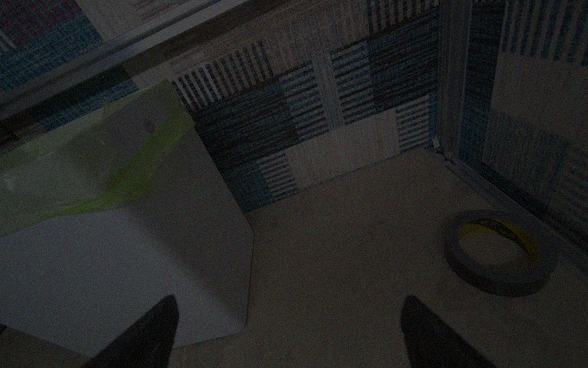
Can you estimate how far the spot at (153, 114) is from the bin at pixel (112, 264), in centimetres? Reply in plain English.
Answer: It's about 16.2 cm.
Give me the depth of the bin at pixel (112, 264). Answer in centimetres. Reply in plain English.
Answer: I'd estimate 22.9 cm.
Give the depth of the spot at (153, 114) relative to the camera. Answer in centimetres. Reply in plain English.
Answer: Approximately 27.0 cm.
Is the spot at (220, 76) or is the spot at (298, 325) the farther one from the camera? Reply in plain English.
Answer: The more distant is the spot at (220, 76).
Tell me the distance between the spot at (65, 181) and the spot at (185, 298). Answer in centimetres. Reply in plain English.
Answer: Around 17.5 cm.
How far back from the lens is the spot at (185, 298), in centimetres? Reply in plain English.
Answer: Estimated at 27.6 cm.
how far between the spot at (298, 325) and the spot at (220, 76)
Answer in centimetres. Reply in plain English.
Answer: Straight line: 41.9 cm.
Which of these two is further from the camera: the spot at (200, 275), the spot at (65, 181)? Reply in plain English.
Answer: The spot at (200, 275) is more distant.
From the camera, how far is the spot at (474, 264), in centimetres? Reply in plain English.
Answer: Maybe 28.3 cm.
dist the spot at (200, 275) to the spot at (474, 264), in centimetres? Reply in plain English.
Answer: About 33.7 cm apart.
